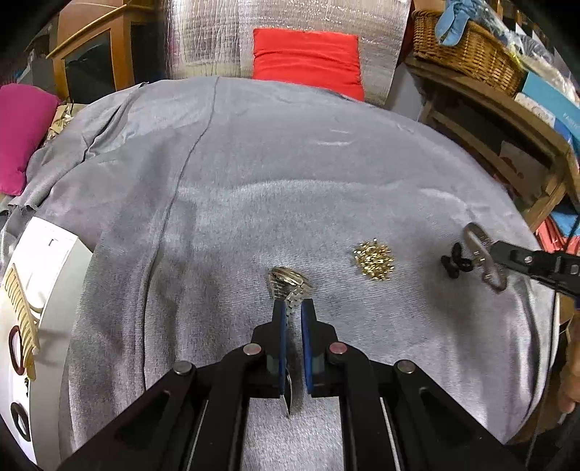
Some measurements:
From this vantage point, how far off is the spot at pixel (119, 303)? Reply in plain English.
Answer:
Close to 13.2 cm.
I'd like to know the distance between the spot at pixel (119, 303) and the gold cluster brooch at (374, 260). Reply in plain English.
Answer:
Straight line: 20.9 cm.
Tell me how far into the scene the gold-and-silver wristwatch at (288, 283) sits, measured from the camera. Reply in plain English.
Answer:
The gold-and-silver wristwatch at (288, 283) sits about 15.4 cm away.
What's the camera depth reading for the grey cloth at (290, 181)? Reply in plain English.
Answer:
Roughly 24.2 cm.
